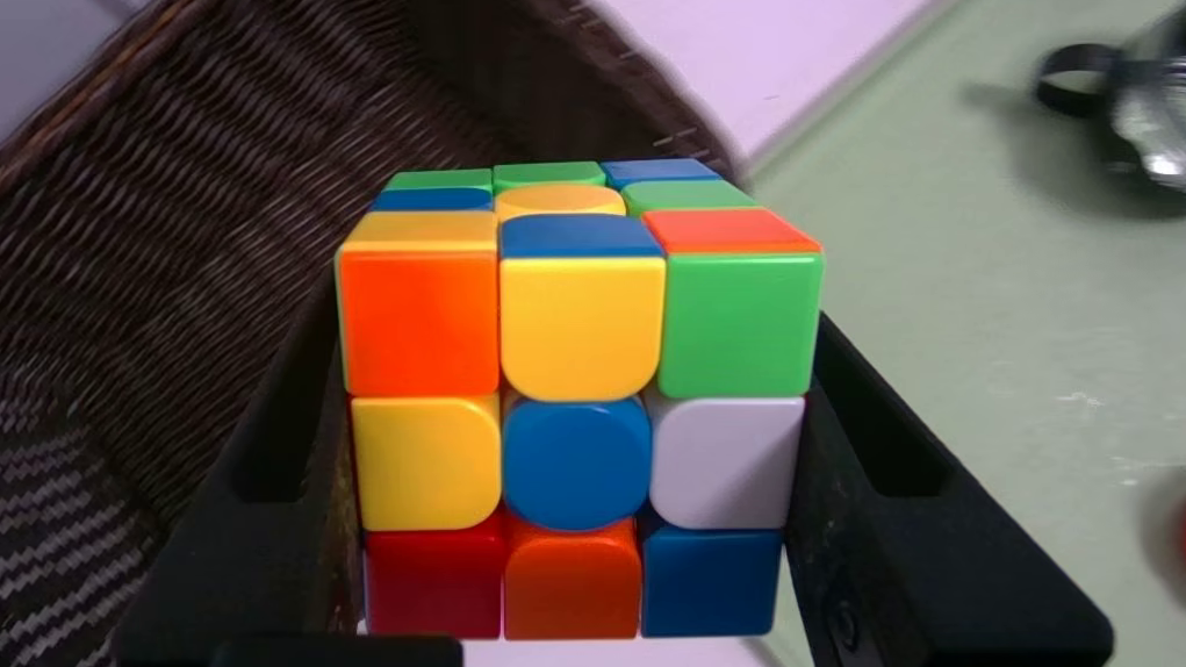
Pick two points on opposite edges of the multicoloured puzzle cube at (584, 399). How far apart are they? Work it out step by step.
True size ~ 5.9 cm
Endpoints: (351, 404), (802, 395)
Size in pixels = sqrt((802 - 351)**2 + (404 - 395)**2) = 451 px
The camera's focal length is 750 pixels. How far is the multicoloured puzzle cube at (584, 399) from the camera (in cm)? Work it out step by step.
Depth = focal length * true size / size in pixels = 750 * 5.9 / 451 = 9.8 cm
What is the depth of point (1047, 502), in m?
0.280
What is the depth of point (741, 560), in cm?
10.6
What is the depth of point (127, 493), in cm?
32.7
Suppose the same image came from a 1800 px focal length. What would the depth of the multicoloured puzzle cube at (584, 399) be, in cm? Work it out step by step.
Depth = focal length * true size / size in pixels = 1800 * 5.9 / 451 = 23.5 cm
